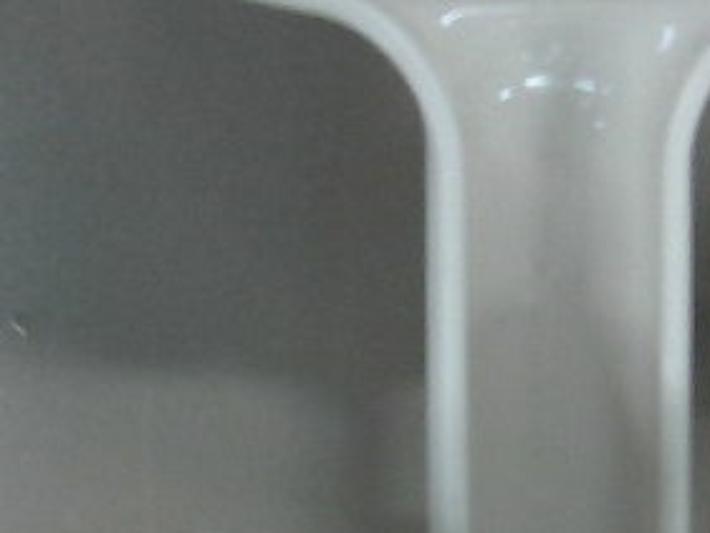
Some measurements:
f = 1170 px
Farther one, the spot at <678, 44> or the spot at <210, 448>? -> The spot at <210, 448>.
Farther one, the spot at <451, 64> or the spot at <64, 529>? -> The spot at <64, 529>.
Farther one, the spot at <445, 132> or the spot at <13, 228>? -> The spot at <13, 228>.
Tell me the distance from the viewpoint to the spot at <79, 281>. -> 8.5 inches or so.
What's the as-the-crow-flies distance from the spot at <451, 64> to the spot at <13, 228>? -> Best guess: 3.9 inches.
